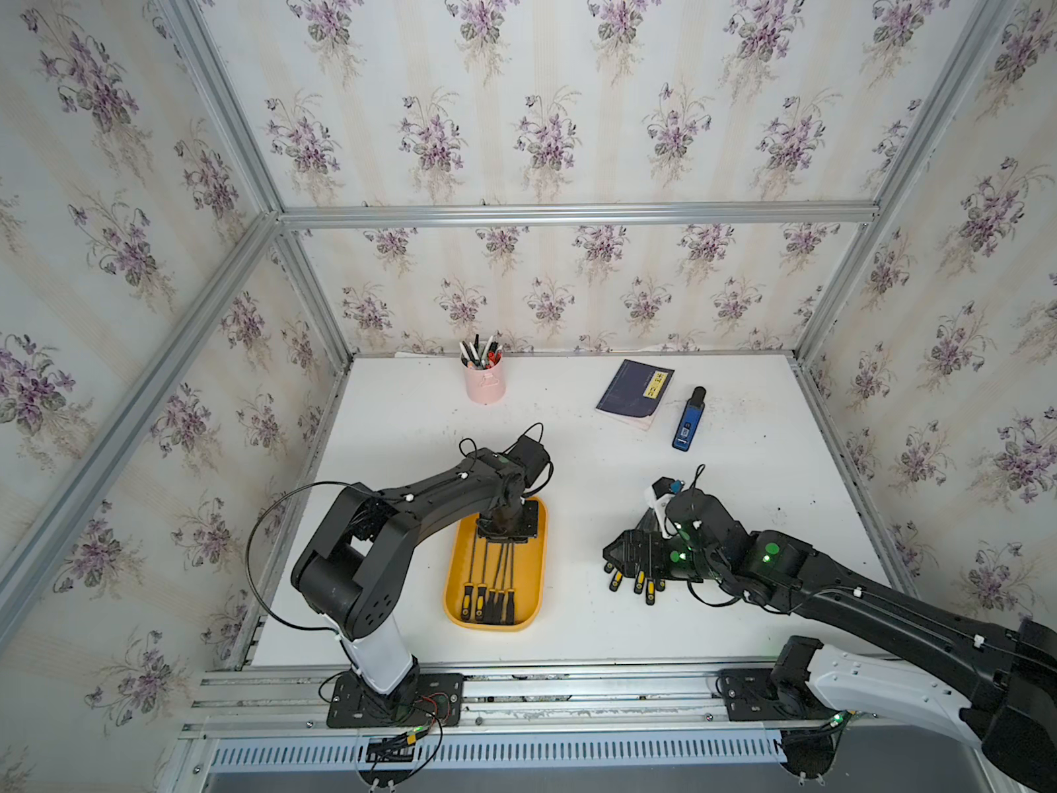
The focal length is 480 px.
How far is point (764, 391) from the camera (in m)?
1.176
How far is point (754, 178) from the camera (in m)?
0.948
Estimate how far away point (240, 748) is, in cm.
71.0
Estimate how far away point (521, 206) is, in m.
0.977
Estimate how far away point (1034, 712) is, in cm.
38.9
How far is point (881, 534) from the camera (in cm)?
98.2
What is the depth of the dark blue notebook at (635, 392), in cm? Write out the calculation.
Opposite edges: (611, 381), (659, 403)
Actual span ~ 12.8 cm
Span in the image = sqrt((659 - 611)**2 + (403 - 381)**2) = 53 px
Distance from the camera = focal length * actual span / span in the image = 480 * 12.8 / 53 = 115.9 cm
